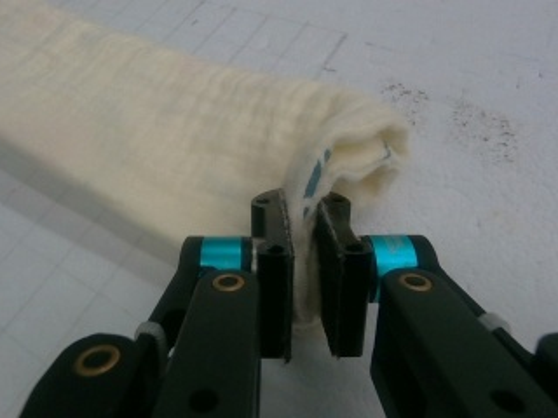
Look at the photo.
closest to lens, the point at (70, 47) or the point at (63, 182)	the point at (63, 182)
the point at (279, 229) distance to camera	0.081 m
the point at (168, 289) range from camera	0.073 m
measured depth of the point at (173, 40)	0.175 m
